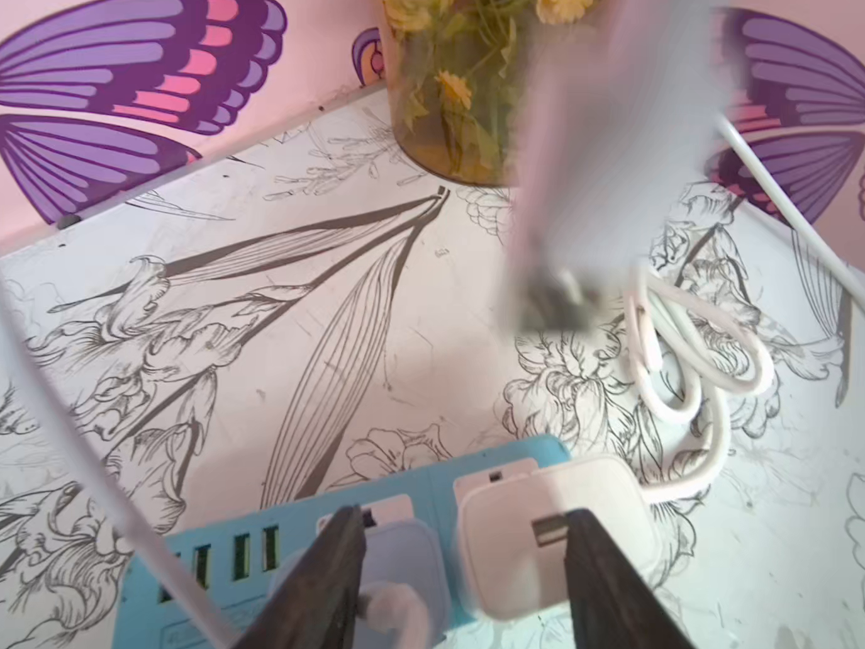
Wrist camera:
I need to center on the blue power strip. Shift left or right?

left

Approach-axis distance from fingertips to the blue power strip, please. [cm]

2.8

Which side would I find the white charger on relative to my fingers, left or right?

right

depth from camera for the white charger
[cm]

11.4

